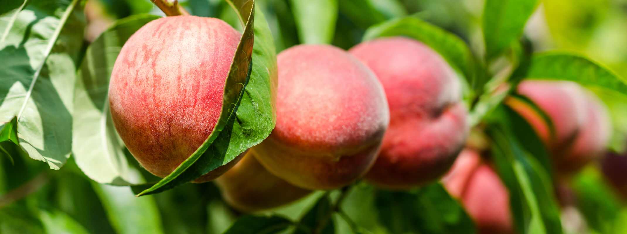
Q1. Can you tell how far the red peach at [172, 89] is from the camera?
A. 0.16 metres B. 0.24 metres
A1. B

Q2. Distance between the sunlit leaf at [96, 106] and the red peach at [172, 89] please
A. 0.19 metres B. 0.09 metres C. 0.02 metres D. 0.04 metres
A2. B

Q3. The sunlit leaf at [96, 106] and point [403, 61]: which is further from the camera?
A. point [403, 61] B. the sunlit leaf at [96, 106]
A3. A

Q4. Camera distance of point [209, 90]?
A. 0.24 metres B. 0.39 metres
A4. A

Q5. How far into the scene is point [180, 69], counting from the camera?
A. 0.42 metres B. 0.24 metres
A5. B

